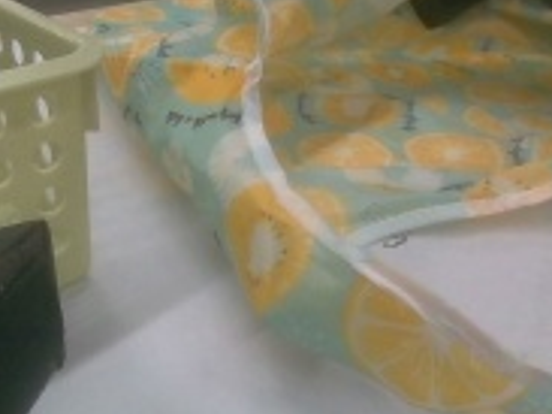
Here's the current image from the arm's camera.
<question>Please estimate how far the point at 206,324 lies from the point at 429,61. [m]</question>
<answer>That's roughly 0.227 m.</answer>
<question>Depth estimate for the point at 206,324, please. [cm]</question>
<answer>Estimated at 21.6 cm.</answer>
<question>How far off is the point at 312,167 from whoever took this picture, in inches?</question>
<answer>11.9 in or so.</answer>
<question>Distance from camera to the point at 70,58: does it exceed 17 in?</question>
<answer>No</answer>
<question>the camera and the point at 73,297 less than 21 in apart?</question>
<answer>Yes</answer>
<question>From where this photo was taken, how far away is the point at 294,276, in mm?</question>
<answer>The camera is 181 mm from the point at 294,276.</answer>
